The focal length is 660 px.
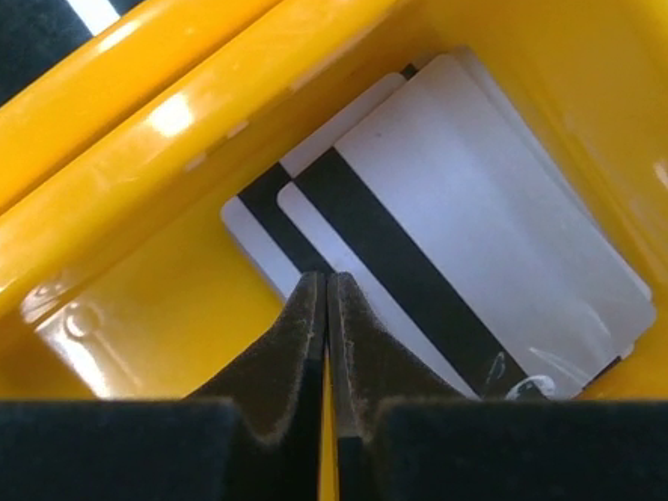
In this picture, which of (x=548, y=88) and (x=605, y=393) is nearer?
(x=548, y=88)

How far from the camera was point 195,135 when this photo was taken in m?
0.090

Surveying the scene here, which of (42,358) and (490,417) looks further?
(42,358)

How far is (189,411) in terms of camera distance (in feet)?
0.112

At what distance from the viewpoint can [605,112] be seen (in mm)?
124

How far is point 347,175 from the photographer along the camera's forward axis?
0.500 feet

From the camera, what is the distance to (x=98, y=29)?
0.158 metres

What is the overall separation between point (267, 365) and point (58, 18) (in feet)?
0.374

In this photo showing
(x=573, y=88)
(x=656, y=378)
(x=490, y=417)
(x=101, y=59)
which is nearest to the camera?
(x=490, y=417)

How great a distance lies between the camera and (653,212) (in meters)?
0.136

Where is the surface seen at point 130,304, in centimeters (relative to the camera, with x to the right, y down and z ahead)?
(-5.1, 1.3, 16.5)

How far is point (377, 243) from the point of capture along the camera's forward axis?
15.4 centimetres

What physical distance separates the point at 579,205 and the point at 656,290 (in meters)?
0.028

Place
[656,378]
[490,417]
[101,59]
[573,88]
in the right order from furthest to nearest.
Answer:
[656,378], [573,88], [101,59], [490,417]

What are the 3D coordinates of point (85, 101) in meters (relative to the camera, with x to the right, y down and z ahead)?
(-0.034, -0.020, 0.088)

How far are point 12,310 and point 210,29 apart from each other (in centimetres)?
5.1

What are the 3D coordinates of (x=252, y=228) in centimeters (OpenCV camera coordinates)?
(-1.9, -0.5, 15.3)

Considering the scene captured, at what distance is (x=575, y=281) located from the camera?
0.522 ft

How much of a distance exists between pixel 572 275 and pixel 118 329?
0.113m

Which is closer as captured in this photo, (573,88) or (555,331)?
(573,88)

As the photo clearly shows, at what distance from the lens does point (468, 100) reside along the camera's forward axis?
0.500 feet

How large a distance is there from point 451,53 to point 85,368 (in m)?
0.119
